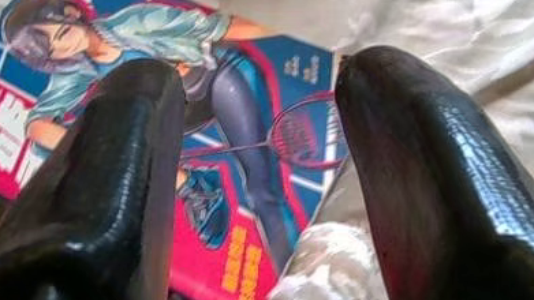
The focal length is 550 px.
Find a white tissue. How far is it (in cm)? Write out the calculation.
Position in the image: (322, 288)
Edges: (293, 257), (367, 294)
Size in pixels = √((367 − 293)² + (294 − 257)²) = 83 px
Physical size ≈ 3.5 cm
Depth = focal length × physical size ÷ size in pixels = 550 × 3.5 ÷ 83 = 23.2 cm
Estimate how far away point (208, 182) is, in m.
0.252
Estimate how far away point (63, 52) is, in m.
0.294
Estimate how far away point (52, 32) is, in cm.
30.1
